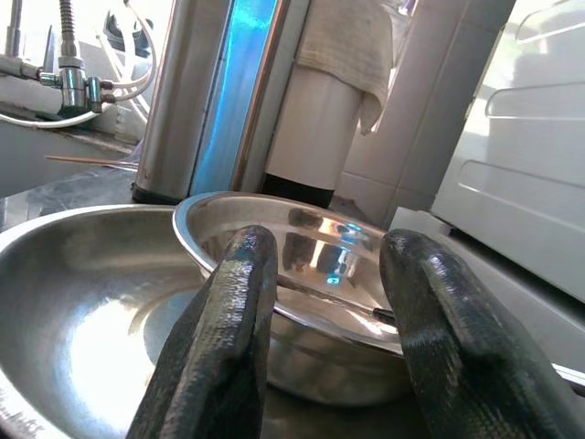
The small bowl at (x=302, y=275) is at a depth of 213 millimeters.
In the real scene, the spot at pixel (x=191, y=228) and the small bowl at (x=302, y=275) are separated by 74 millimeters, point to point.
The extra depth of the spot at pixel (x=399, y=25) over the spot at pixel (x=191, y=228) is 303 millimeters.
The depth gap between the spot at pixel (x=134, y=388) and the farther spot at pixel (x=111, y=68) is 398 millimeters.
